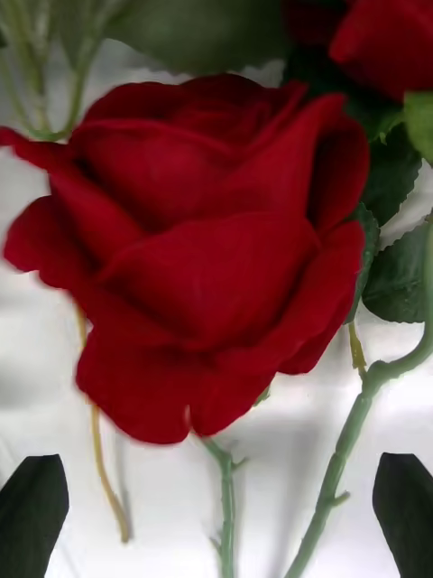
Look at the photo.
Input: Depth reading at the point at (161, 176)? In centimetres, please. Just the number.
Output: 6.5
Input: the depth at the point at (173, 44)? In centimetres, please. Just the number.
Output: 10.6
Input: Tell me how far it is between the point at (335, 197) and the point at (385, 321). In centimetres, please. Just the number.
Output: 6.4
